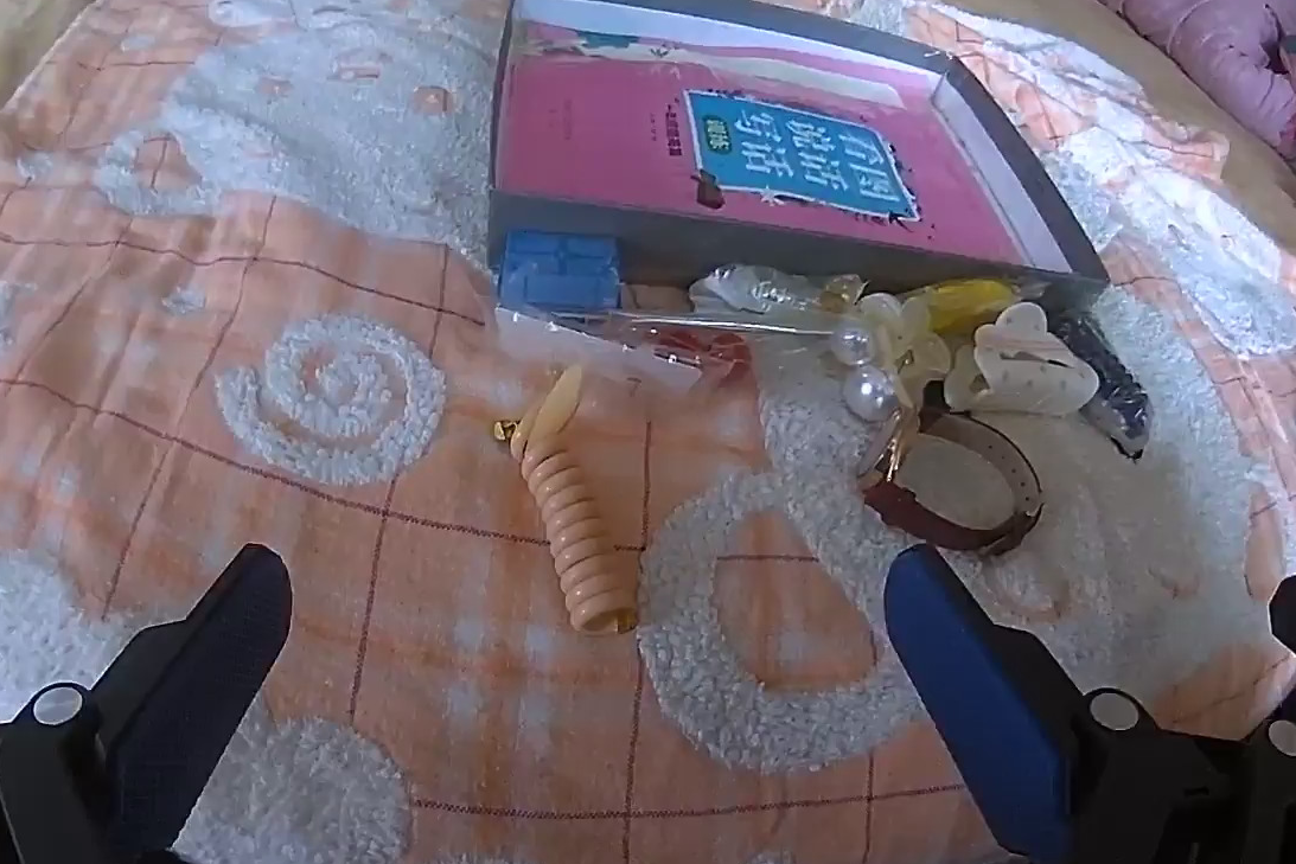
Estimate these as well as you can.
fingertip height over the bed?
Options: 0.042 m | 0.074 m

0.074 m

